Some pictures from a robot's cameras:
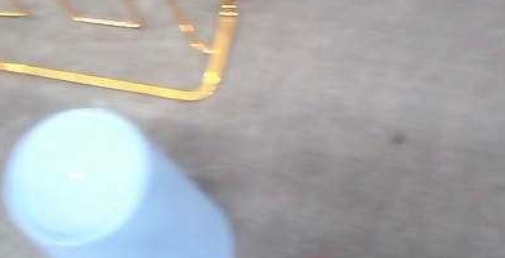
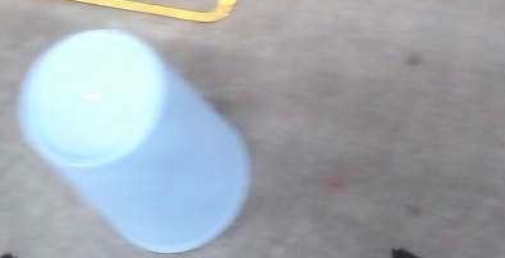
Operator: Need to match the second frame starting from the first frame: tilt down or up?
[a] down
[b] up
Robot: a
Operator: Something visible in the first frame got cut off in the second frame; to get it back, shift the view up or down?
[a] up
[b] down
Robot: a
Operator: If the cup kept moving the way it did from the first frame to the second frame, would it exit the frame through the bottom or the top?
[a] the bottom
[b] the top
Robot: b
